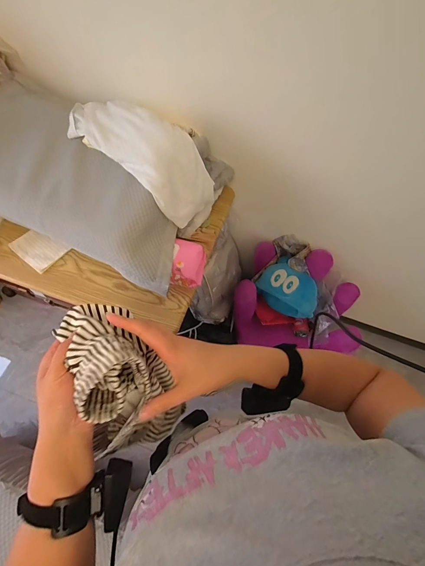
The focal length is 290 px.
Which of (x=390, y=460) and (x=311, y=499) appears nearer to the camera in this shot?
(x=311, y=499)

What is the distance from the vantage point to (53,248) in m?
0.905

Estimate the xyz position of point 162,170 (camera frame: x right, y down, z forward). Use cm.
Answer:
(-12.6, -28.3, 73.8)

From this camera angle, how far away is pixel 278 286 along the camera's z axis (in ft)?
3.809

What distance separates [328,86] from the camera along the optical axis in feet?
2.477

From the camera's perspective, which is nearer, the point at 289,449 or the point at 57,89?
the point at 289,449

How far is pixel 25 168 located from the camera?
2.662ft

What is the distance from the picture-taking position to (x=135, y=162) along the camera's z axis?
2.474ft

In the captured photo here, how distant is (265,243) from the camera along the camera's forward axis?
1.212 metres

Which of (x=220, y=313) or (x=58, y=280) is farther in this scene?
(x=220, y=313)

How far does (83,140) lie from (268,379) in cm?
78.6

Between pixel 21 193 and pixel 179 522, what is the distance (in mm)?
880

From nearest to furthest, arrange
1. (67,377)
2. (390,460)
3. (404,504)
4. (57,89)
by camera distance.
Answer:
(404,504) → (390,460) → (67,377) → (57,89)

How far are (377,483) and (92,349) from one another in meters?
0.289

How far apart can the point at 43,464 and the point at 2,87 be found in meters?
1.061

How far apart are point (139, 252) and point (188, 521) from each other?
61.9 cm

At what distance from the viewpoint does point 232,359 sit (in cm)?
37.4

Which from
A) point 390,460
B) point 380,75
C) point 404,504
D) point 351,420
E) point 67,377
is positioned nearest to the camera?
point 404,504

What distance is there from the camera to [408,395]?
37.2cm

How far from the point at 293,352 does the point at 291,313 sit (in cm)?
84.4

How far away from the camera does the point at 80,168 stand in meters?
0.801

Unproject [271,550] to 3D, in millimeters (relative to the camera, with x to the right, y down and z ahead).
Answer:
(39, 176, 194)

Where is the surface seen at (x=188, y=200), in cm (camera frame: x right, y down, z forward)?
(-6.6, -23.0, 81.8)
